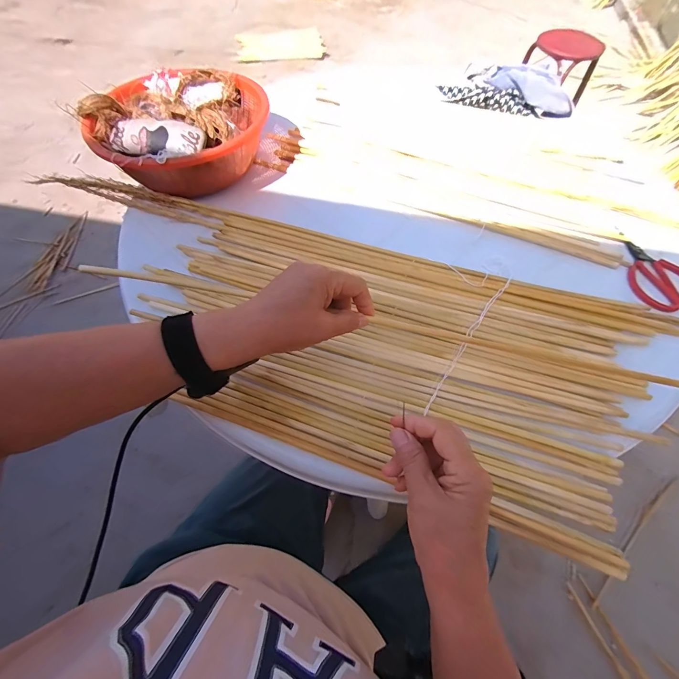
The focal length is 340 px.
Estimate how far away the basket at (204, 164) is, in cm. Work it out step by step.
Endpoints: (79, 126), (268, 118)
Real size ≈ 30.0 cm
Size in the image = √((268 - 79)² + (126 - 118)²) = 189 px
Distance = focal length · real size / size in the image = 340 · 30.0 / 189 = 54.0 cm
